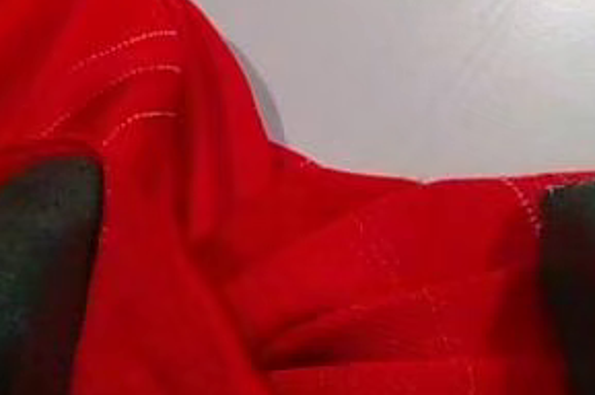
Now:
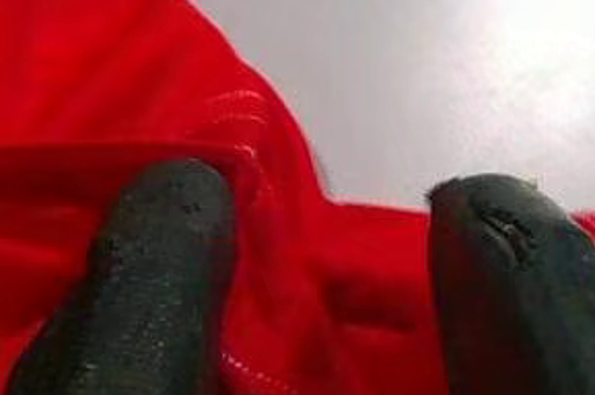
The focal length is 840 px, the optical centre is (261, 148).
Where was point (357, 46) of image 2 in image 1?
out of view
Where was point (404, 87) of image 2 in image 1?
[330, 6]
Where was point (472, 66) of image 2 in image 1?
out of view
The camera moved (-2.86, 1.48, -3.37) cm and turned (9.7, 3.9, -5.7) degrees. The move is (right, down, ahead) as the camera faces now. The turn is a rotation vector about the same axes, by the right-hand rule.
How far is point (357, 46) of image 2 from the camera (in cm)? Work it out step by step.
Match in image 1: out of view, so can't triangulate
Depth ≈ 19.8 cm
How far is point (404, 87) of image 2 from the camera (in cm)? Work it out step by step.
Match in image 1: (330, 6)
Lens distortion: small
Without the rotation = (330, 6) rotated by (-9.7, -3.9, 5.7) degrees = (279, 154)
Parallax in x = 279 - 404 = -125 px
Pixels from centre = 279 - 261 = 18 px
Depth = (focal length × move right - pixels from centre × move ahead) / parallax = (840 × (-2.86) - 18 × (-3.37)) / (-125) = (-2402.4 - (-60.66)) / (-125) = -2341.74 / (-125) = 18.7 cm
